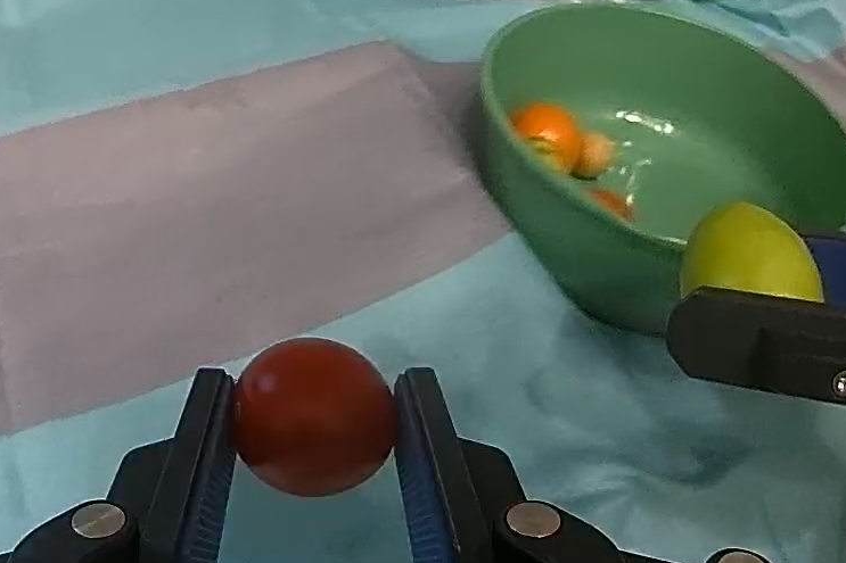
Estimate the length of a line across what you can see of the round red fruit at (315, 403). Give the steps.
True size ~ 2.7 cm
Opposite edges: (315, 338), (315, 497)
Size in the image = 497 - 338 = 159 px
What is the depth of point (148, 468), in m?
0.092
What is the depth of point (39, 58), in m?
0.444
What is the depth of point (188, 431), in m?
0.098
